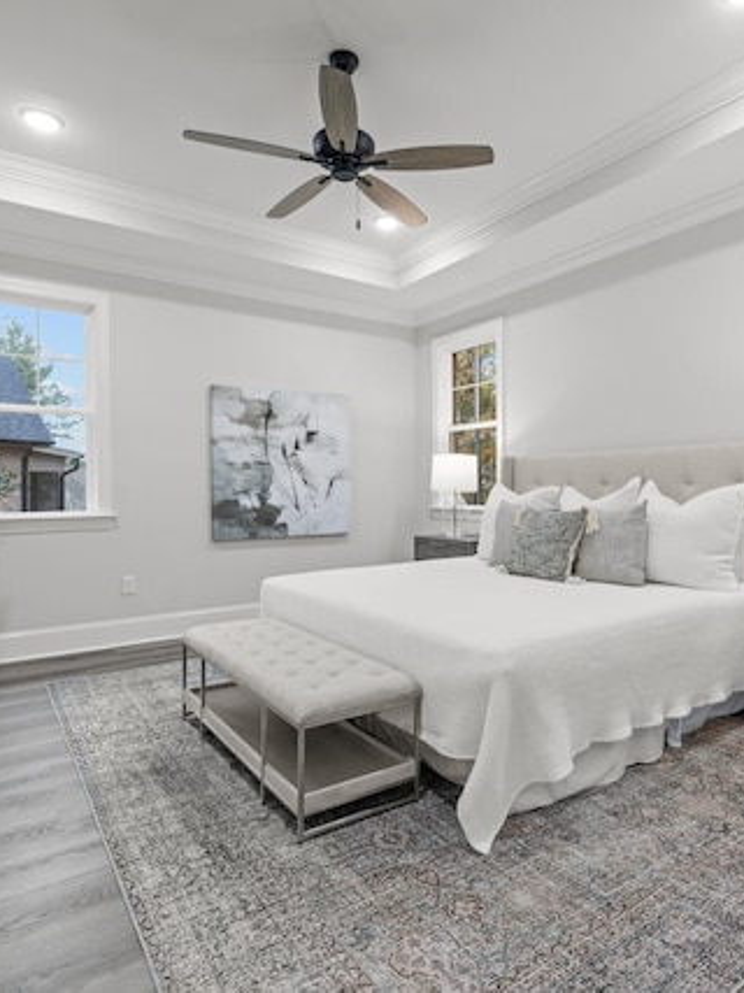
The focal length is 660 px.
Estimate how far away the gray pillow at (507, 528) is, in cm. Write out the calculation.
Endpoints: (516, 499), (490, 565)
Physical span ≈ 40.9 cm
Span in the image = √((516 − 490)² + (565 − 499)²) = 71 px
Distance from the camera = focal length × physical span / span in the image = 660 × 40.9 / 71 = 380.2 cm
